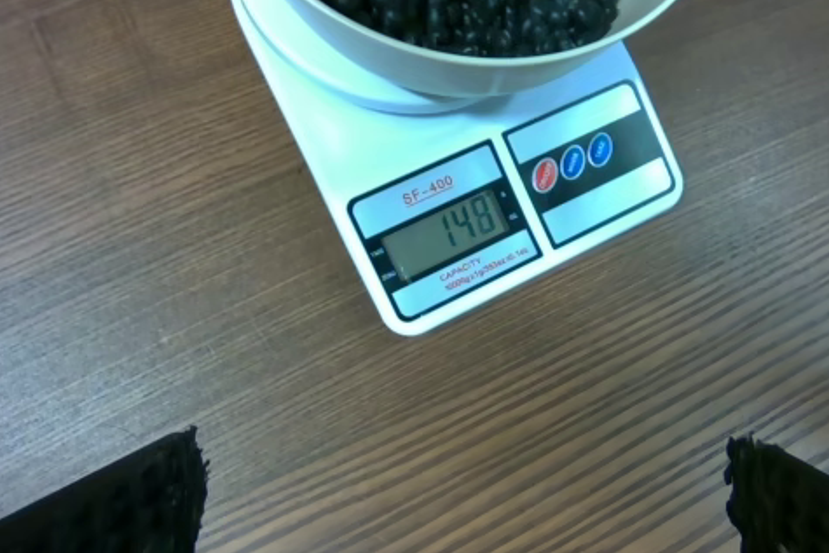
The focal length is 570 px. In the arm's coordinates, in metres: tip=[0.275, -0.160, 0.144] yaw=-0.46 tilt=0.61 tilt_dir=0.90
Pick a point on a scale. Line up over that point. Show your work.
Scale: pixel (475, 189)
Spot straight below the gripper: (426, 392)
Gap right in the picture ≈ 0.019 m
Gap up in the picture ≈ 0.086 m
Picture right, in the arm's axes = (cos(yaw), sin(yaw)) = (cos(-0.46), sin(-0.46)) = (0.896, -0.444)
Picture up, in the arm's axes = (-sin(yaw), cos(yaw)) = (0.444, 0.896)
Move = gap right × picture right + gap up × picture up = 0.019 × (0.896, -0.444) + 0.086 × (0.444, 0.896) = (0.055, 0.069) m
Target = tip + move = (0.275, -0.160) + (0.055, 0.069) = (0.330, -0.091) m
Length of the move = √(0.055² + 0.069²) = 0.088 m
Lined up to begin with (within 0.02 m)? 0.088 ≥ 0.02, so no
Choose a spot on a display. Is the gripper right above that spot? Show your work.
Display: pixel (461, 225)
Spot straight below the gripper: (426, 392)
Gap right in the picture ≈ 0.013 m
Gap up in the picture ≈ 0.071 m
Picture right, in the arm's axes = (cos(yaw), sin(yaw)) = (cos(-0.46), sin(-0.46)) = (0.896, -0.444)
Picture up, in the arm's axes = (-sin(yaw), cos(yaw)) = (0.444, 0.896)
Move = gap right × picture right + gap up × picture up = 0.013 × (0.896, -0.444) + 0.071 × (0.444, 0.896) = (0.043, 0.058) m
Target = tip + move = (0.275, -0.160) + (0.043, 0.058) = (0.318, -0.102) m
Length of the move = √(0.043² + 0.058²) = 0.072 m
Lined up (within 0.02 m)? 0.072 ≥ 0.02, so no
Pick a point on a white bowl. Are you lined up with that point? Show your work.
White bowl: pixel (430, 72)
Spot straight below the gripper: (426, 392)
Gap right in the picture ≈ -0.005 m
Gap up in the picture ≈ 0.103 m
Picture right, in the arm's axes = (cos(yaw), sin(yaw)) = (cos(-0.46), sin(-0.46)) = (0.896, -0.444)
Picture up, in the arm's axes = (-sin(yaw), cos(yaw)) = (0.444, 0.896)
Move = gap right × picture right + gap up × picture up = -0.005 × (0.896, -0.444) + 0.103 × (0.444, 0.896) = (0.041, 0.095) m
Target = tip + move = (0.275, -0.160) + (0.041, 0.095) = (0.316, -0.065) m
Length of the move = √(0.041² + 0.095²) = 0.103 m
Lined up (within 0.02 m)? 0.103 ≥ 0.02, so no
